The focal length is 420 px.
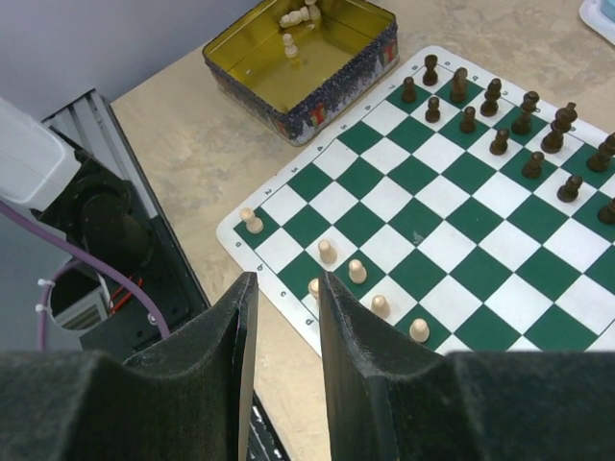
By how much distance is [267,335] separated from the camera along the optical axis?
380mm

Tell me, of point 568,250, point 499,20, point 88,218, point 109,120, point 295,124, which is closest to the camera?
point 88,218

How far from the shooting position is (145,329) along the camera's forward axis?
0.39m

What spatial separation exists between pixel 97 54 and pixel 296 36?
0.899 feet

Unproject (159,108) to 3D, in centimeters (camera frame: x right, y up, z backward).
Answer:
(-19.7, 16.3, -55.0)

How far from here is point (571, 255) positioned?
35.3cm

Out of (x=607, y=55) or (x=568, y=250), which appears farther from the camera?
(x=607, y=55)

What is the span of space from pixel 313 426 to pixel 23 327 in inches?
12.99

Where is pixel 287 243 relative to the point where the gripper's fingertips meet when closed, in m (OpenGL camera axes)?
(-0.013, 0.005, -0.267)

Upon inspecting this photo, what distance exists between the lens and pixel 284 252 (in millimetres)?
413

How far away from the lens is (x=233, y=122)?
0.51m

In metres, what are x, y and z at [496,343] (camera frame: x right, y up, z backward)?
(0.150, -0.090, -0.336)

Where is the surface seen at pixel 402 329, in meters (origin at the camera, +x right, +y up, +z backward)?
(0.080, -0.084, -0.356)

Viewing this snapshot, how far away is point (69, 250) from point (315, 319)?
0.21 meters

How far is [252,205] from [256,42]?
231 mm

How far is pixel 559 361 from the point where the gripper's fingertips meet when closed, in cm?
11.8

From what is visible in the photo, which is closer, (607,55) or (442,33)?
(607,55)

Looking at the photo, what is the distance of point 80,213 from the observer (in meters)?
0.33

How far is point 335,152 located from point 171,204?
0.639 feet

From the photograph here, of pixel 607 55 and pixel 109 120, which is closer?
pixel 607 55

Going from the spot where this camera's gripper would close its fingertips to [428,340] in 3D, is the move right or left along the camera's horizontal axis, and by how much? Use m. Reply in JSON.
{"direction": "right", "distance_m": 0.107}

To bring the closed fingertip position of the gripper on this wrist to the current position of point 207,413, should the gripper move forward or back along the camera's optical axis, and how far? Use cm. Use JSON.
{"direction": "back", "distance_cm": 9.0}

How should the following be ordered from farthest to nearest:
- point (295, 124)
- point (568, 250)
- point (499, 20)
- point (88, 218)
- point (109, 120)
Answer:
1. point (109, 120)
2. point (499, 20)
3. point (295, 124)
4. point (568, 250)
5. point (88, 218)

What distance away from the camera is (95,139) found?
546mm

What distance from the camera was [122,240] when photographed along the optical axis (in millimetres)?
372

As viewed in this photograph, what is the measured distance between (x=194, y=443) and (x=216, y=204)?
0.41m

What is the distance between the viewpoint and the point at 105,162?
52.4 centimetres
